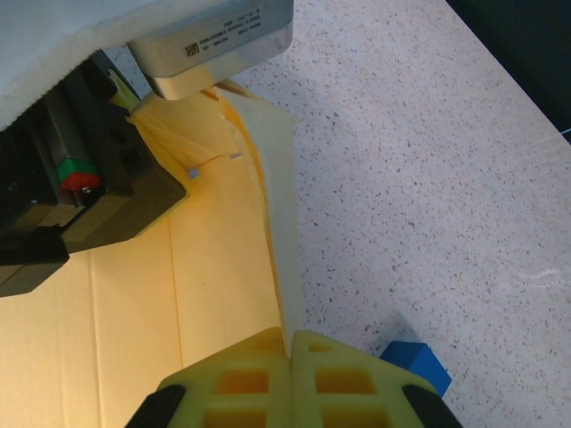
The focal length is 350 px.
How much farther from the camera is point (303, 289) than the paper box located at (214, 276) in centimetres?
6.8 centimeters

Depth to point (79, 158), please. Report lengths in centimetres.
8.2 centimeters

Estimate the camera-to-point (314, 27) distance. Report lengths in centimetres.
29.6 centimeters

